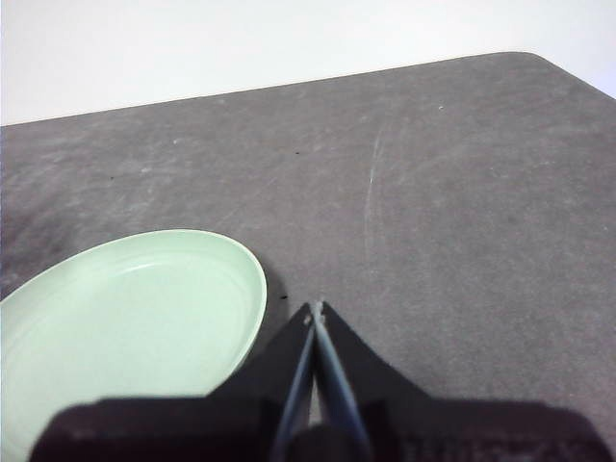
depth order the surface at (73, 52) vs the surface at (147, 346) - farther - The surface at (73, 52).
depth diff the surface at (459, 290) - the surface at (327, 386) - 193 millimeters.
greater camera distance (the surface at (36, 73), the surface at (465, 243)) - The surface at (36, 73).
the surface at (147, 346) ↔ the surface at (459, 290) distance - 211 millimeters.
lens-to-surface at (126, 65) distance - 740 millimeters.
